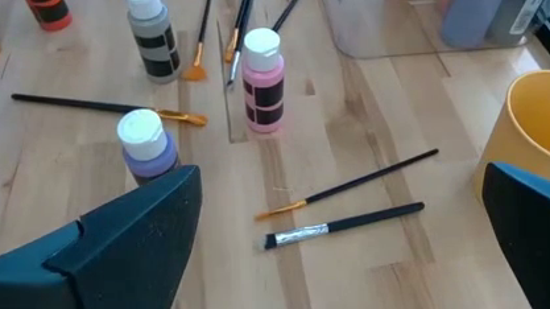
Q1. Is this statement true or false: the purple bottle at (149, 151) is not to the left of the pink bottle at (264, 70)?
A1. False.

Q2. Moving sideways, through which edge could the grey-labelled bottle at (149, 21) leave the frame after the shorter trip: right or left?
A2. Left.

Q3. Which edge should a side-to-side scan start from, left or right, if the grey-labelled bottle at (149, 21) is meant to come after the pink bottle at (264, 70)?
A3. Right.

